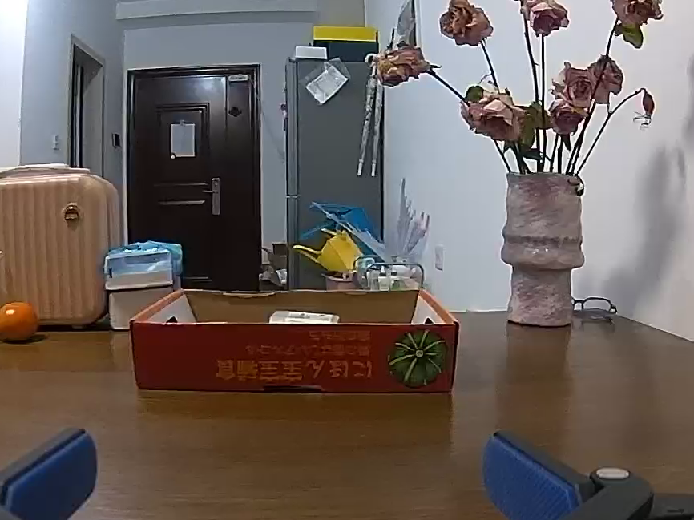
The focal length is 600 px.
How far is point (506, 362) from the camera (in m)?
0.693
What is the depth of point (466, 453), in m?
0.437
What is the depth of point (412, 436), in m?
0.475
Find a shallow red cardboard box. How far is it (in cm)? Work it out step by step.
Location: (199, 340)
Edge pixels: (132, 340), (456, 342)
Size in pixels = √((456 − 132)² + (342 − 340)²) = 324 px
Actual size ≈ 32.2 cm
Depth = focal length × actual size / size in pixels = 600 × 32.2 / 324 = 59.6 cm
